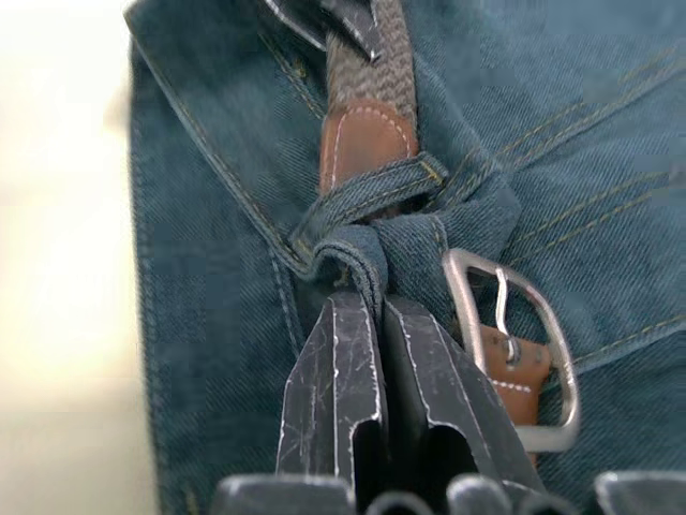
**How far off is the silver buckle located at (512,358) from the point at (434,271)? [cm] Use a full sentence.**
Taking depth into account, the point at (434,271) and the silver buckle located at (512,358) are 2.5 cm apart.

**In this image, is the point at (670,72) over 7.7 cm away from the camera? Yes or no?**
yes

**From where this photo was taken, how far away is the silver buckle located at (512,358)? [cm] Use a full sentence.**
In this image, the depth of the silver buckle located at (512,358) is roughly 9.2 cm.

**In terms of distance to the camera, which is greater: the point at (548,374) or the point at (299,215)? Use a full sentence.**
In this photo, of the point at (548,374) and the point at (299,215), the more distant one is the point at (299,215).

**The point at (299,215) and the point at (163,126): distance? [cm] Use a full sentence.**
In the real scene, the point at (299,215) and the point at (163,126) are separated by 6.5 cm, point to point.

